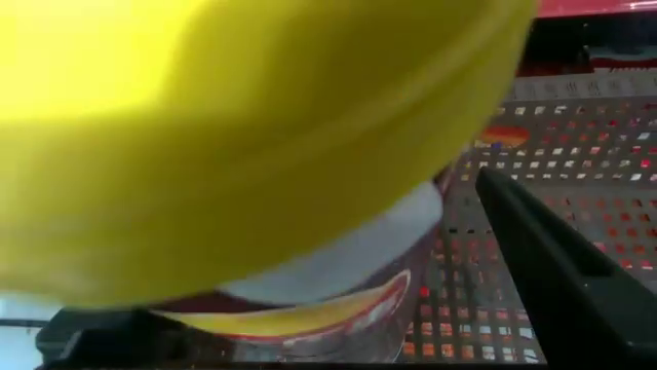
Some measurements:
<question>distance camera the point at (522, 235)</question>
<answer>Somewhere near 9.4cm.</answer>
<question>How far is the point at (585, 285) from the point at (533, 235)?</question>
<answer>Around 1.8cm, point to point.</answer>
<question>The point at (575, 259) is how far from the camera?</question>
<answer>Roughly 7.9cm from the viewpoint.</answer>
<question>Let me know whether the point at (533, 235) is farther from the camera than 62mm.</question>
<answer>Yes</answer>
